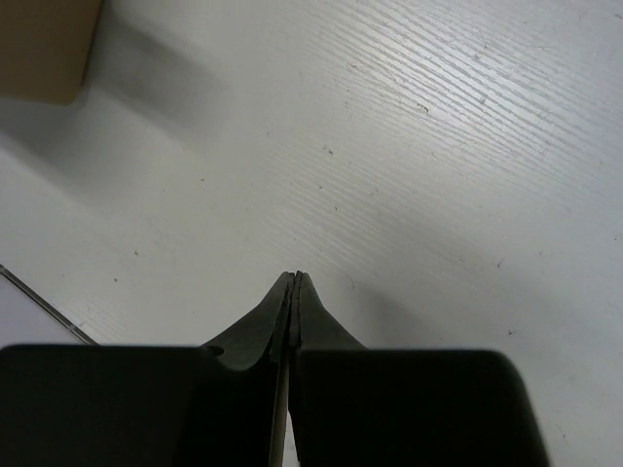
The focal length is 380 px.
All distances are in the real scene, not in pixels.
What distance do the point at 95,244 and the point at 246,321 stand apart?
279 mm

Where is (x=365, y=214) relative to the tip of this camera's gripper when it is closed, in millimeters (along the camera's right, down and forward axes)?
(40, -32, 92)

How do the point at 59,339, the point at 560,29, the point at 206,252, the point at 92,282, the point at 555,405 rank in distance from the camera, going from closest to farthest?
the point at 560,29
the point at 555,405
the point at 206,252
the point at 92,282
the point at 59,339

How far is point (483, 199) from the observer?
0.218 m

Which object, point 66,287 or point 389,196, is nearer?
point 389,196

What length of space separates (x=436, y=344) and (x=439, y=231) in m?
0.073

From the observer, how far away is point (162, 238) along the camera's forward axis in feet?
0.970

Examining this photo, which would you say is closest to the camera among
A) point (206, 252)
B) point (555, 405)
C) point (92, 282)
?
point (555, 405)

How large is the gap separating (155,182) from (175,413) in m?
0.286

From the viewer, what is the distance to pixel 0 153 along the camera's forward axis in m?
0.338

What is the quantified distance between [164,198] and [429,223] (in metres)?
0.193

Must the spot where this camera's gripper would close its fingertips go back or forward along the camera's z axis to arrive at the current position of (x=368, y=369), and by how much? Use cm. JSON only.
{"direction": "back", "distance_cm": 11.7}

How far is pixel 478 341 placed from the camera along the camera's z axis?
23.1 centimetres

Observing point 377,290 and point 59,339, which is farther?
point 59,339

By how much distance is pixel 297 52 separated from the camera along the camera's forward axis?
23.8 cm

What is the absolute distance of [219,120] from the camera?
0.263m

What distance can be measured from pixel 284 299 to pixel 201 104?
202 mm

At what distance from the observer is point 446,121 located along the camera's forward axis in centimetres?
21.7

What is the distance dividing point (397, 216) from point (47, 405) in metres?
0.219

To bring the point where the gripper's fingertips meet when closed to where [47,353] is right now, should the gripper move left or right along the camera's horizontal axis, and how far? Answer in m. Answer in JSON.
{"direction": "left", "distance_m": 0.017}

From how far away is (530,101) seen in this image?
202mm

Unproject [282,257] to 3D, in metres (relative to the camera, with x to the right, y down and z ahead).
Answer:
(-0.020, 0.012, 0.265)

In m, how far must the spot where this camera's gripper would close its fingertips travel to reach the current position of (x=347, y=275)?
0.107

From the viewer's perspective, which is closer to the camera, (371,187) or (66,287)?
(371,187)

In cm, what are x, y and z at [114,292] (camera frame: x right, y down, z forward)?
(-16.7, 4.5, 32.1)

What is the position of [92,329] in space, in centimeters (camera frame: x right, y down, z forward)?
(-19.5, 8.0, 33.7)

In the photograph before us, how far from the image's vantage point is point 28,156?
328mm
